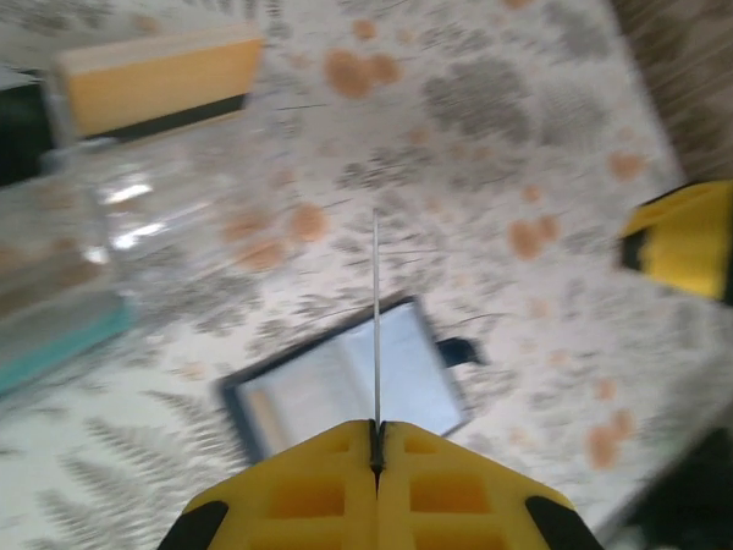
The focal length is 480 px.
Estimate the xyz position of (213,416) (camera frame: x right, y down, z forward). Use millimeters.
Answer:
(-90, 83, 279)

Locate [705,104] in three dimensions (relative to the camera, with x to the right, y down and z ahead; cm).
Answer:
(46.9, -23.6, 65.0)

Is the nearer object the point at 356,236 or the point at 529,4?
the point at 356,236

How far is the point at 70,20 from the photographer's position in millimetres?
295

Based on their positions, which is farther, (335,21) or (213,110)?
(335,21)

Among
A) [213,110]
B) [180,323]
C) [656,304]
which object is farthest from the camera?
[656,304]

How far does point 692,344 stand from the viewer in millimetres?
550

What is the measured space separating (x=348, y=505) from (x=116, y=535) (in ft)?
0.79

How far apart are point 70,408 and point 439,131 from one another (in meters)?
0.35

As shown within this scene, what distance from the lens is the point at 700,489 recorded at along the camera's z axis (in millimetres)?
450

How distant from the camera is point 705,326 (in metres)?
0.57

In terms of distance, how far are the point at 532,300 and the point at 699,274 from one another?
0.21 m

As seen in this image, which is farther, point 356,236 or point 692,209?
point 356,236

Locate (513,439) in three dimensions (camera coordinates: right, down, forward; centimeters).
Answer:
(11.9, 13.3, 38.5)

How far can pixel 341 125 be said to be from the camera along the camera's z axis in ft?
1.24

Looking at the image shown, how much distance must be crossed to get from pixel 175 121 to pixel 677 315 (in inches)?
22.41

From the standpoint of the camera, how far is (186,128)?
23.7 centimetres

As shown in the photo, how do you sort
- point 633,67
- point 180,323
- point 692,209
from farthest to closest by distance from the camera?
point 633,67
point 180,323
point 692,209

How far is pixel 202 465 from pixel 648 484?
41.6 centimetres

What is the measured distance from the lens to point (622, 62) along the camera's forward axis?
0.64 metres

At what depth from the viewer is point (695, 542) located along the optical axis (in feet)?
1.47

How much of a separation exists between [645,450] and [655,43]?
575 mm

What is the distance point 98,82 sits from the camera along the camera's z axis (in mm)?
180
